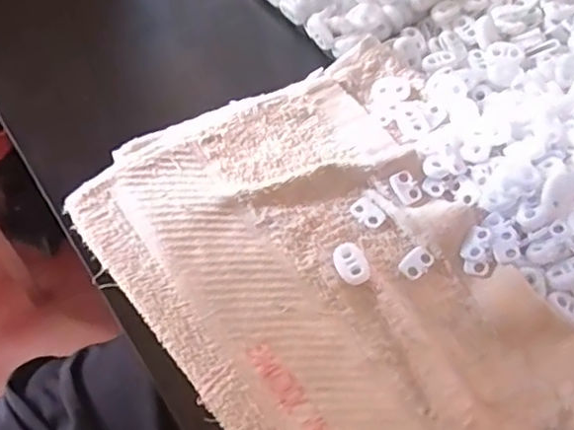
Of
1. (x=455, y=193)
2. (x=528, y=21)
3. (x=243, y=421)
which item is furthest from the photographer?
(x=528, y=21)

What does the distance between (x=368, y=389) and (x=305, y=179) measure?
0.374 ft

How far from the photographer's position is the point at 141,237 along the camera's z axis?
0.320 meters

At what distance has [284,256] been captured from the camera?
0.316m

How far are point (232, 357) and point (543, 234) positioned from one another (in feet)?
0.542

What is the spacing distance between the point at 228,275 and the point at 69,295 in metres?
0.985

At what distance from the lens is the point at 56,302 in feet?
3.929

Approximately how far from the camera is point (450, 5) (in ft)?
1.317

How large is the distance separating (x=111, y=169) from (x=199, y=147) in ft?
0.160

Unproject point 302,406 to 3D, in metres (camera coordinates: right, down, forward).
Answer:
(0.007, 0.085, 0.274)

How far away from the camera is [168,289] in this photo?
305mm

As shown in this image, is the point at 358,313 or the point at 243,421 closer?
the point at 243,421

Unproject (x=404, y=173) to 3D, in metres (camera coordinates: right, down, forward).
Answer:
(0.064, -0.023, 0.333)

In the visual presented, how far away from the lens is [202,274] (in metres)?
0.309

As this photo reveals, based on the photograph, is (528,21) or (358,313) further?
(528,21)

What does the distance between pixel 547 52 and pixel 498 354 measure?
197 millimetres

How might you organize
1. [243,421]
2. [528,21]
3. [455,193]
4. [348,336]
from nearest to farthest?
[243,421] → [348,336] → [455,193] → [528,21]

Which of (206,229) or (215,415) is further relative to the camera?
(206,229)

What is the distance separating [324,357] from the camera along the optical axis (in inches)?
11.40

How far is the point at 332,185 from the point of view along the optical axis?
1.097 ft

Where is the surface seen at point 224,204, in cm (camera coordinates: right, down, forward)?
(-3.3, -0.6, 32.8)

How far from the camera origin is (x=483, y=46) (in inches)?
15.32
